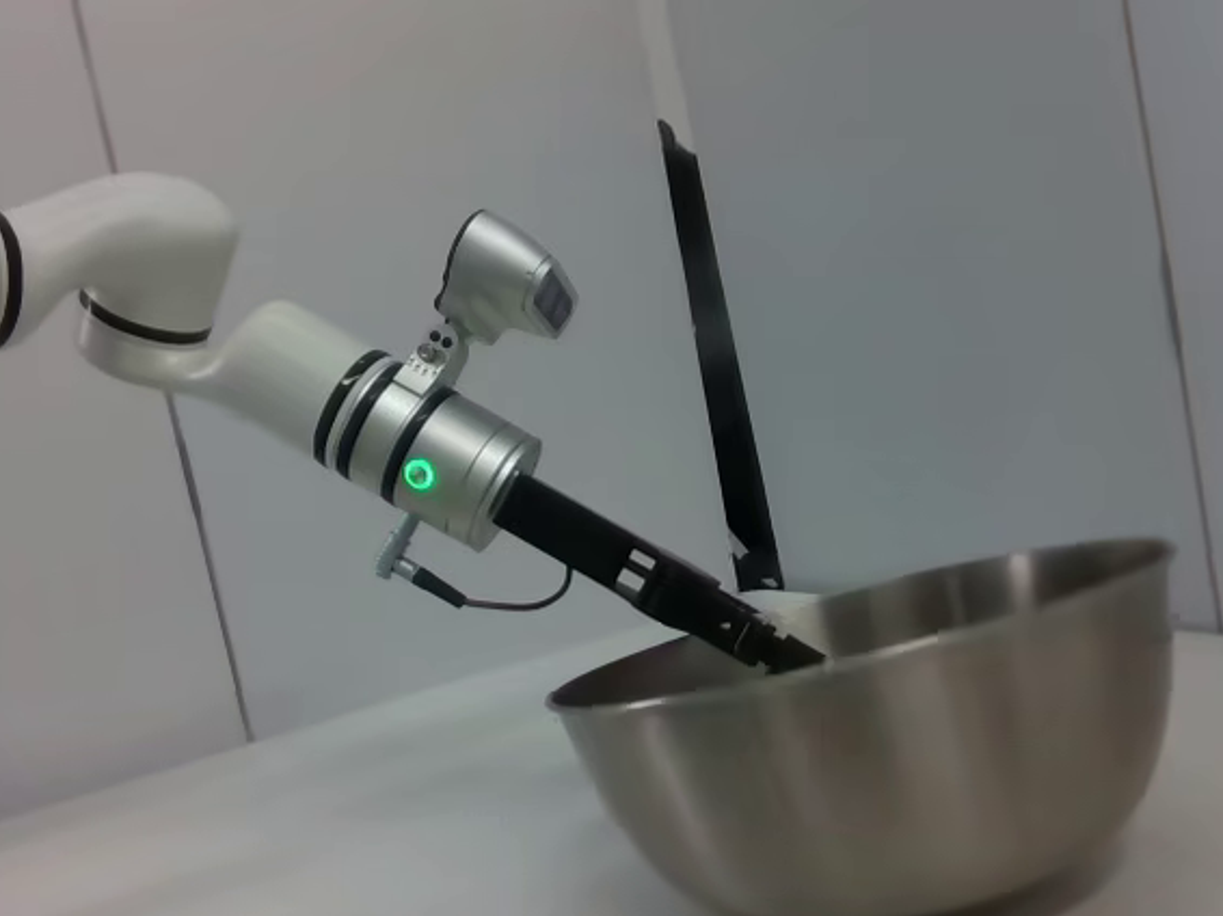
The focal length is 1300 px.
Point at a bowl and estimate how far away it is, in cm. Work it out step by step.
Position in the image: (973, 739)
Endpoints: (621, 824), (1171, 680)
Size in the image = sqrt((1171 - 621)**2 + (824 - 680)**2) = 569 px
Physical size ~ 17.7 cm
Depth = focal length * physical size / size in the image = 1300 * 17.7 / 569 = 40.4 cm
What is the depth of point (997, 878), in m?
0.387
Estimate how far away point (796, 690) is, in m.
0.370
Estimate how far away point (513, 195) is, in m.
1.027
